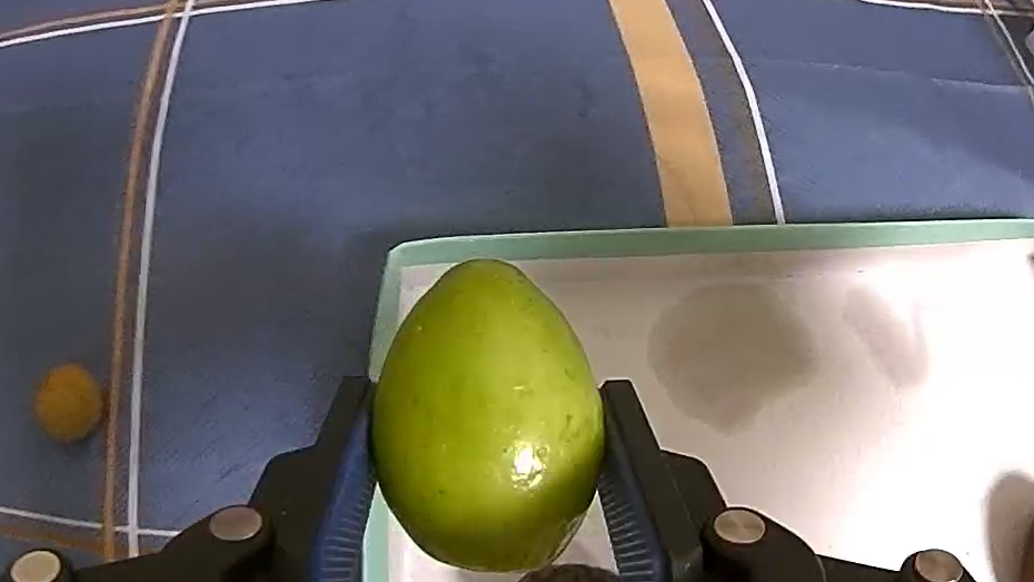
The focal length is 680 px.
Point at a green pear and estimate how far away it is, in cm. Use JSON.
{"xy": [488, 407], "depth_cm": 9.4}
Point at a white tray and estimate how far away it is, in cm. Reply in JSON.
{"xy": [884, 387], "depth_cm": 21.0}
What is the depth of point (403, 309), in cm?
20.9
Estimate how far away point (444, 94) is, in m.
0.265
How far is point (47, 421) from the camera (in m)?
0.191
